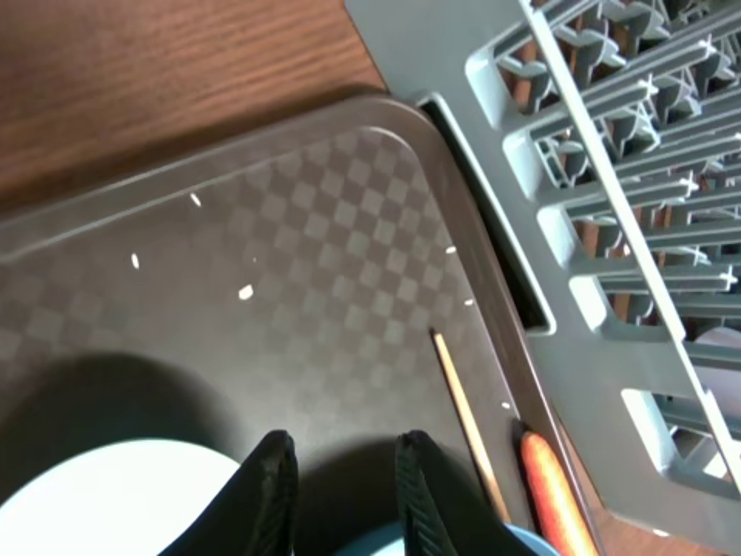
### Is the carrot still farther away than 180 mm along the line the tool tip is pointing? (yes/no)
no

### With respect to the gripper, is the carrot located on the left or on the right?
right

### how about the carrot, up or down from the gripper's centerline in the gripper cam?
down

